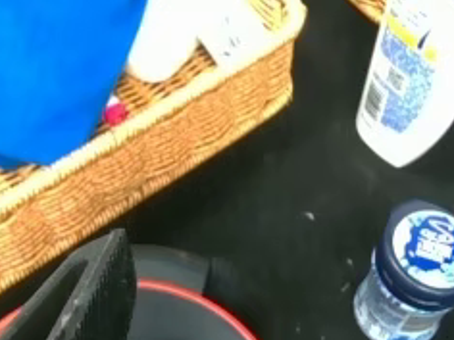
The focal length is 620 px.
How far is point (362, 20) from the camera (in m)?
0.448
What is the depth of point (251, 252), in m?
0.356
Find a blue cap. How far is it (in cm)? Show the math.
Pixel: (429, 246)
Edges: (406, 300), (449, 214)
Span in the image = √((449 − 406)² + (300 − 214)²) = 96 px
True span ≈ 4.6 cm
Distance from the camera = focal length × true span ÷ span in the image = 620 × 4.6 ÷ 96 = 29.7 cm
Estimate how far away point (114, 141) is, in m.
0.308
